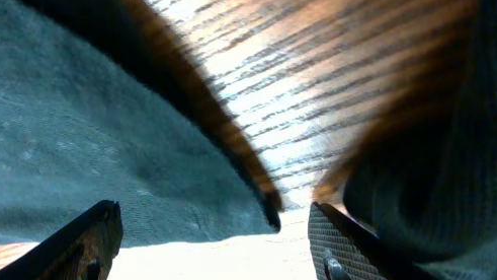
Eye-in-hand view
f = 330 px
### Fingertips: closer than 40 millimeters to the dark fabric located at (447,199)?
no

